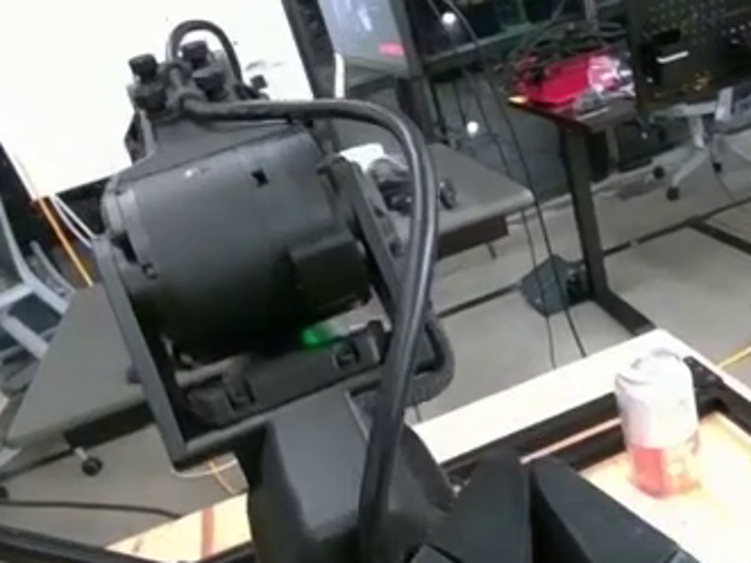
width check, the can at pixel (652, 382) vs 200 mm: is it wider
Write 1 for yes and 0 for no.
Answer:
0
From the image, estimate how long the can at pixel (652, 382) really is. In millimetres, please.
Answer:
129 mm
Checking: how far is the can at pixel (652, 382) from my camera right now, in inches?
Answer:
24.2 in
